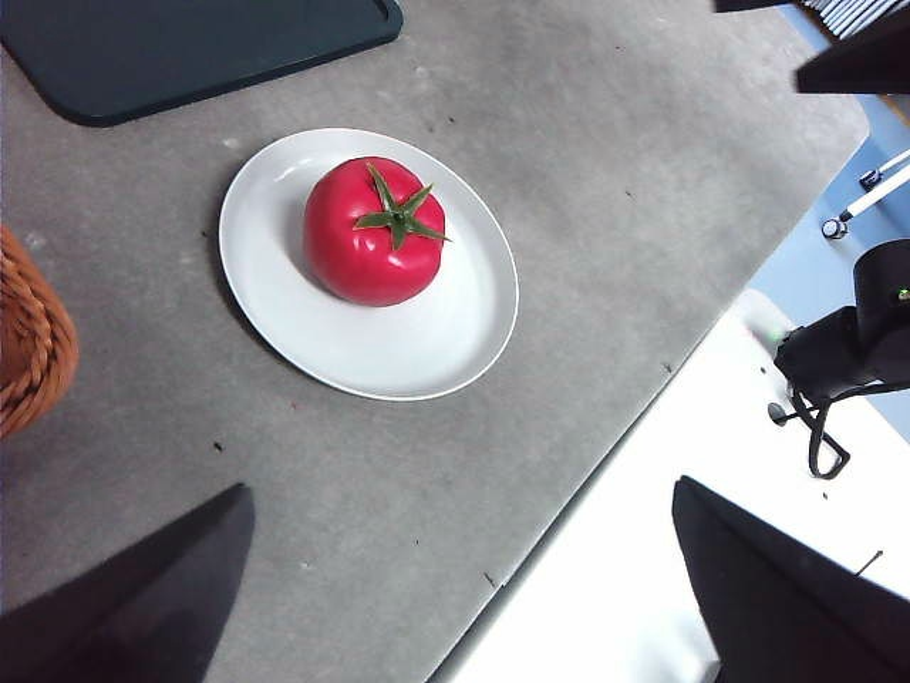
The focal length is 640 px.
How wide is the plate at (442,335) from the gripper's point of view?
=> 190 mm.
Straight-line distance, the tomato at (373,232) to the plate at (442,335)?
=> 86 mm.
